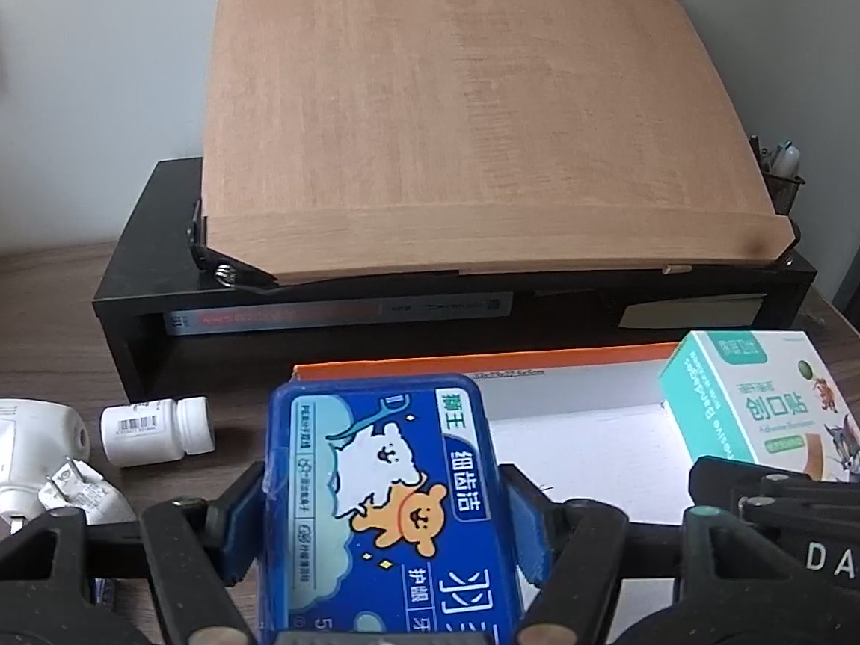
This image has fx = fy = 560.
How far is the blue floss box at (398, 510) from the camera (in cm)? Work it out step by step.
Physical span ≈ 5.5 cm
Opposite edges: (264, 511), (507, 510)
Apparent span = √((507 - 264)² + (511 - 510)²) = 243 px
Depth = focal length · physical span / apparent span = 560 · 5.5 / 243 = 12.7 cm
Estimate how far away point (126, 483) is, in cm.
26.1
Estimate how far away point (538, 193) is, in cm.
29.6
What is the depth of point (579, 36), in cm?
33.5
